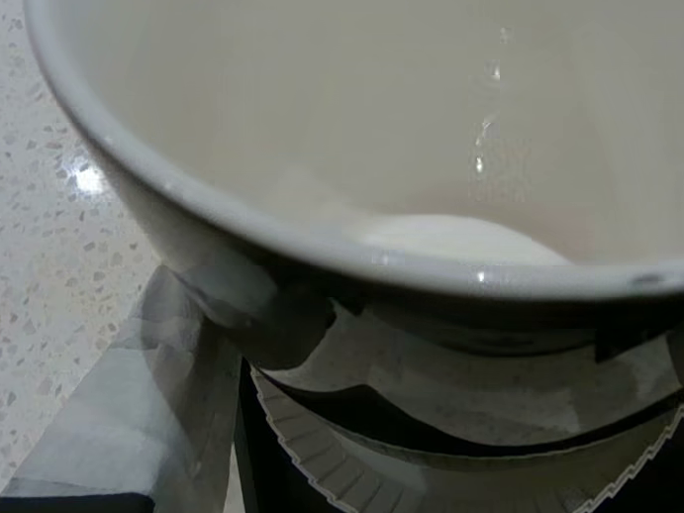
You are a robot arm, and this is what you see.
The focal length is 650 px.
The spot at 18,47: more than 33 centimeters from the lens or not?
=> no
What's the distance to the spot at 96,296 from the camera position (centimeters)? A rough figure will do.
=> roughly 20 centimeters
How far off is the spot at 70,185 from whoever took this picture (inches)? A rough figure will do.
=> roughly 8 inches
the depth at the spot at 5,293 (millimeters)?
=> roughly 205 millimeters
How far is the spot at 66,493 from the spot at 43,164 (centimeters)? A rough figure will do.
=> roughly 17 centimeters
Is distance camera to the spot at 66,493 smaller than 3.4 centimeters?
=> no
